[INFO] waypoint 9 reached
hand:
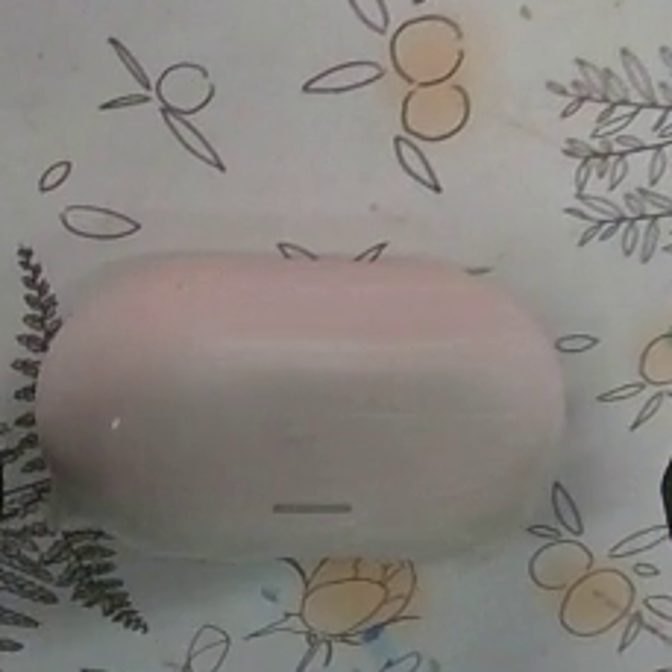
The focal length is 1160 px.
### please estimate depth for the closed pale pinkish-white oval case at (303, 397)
approx. 14.1cm

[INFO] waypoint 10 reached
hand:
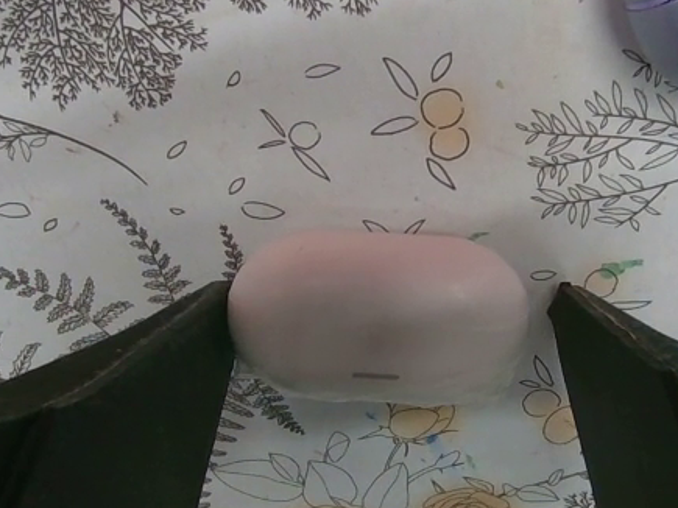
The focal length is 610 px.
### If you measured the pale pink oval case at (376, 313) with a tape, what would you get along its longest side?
approx. 6.6cm

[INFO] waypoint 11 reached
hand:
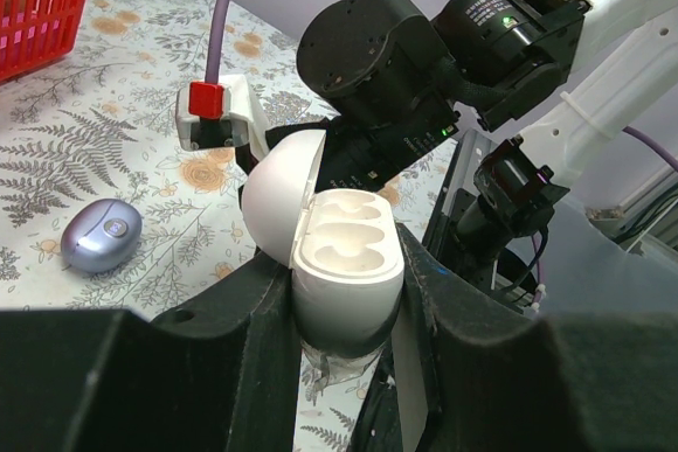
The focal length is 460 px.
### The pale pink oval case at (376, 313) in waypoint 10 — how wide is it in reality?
approx. 3.8cm

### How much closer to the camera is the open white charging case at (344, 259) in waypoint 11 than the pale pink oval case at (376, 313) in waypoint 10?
3.3cm

